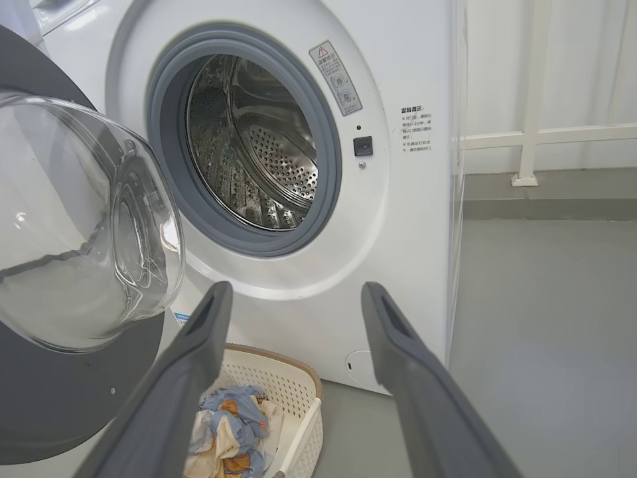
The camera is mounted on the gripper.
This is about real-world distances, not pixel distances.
### how far between pixel x=572, y=447 and pixel x=602, y=457
about 3.5 cm

### Tell me if pixel x=572, y=447 is beyond 70 cm from the camera.
nope

### Taking pixel x=602, y=457 as the reference, how far behind it is pixel x=527, y=142 in depth?
about 49.2 cm

### depth of pixel x=617, y=129 relative to pixel x=318, y=457, how much more
about 36.4 cm

### Of the two, pixel x=377, y=112 and pixel x=626, y=147, which one is farther back?
pixel x=626, y=147

### Please estimate how far pixel x=527, y=142 lies from pixel x=318, y=457.
about 94.4 cm

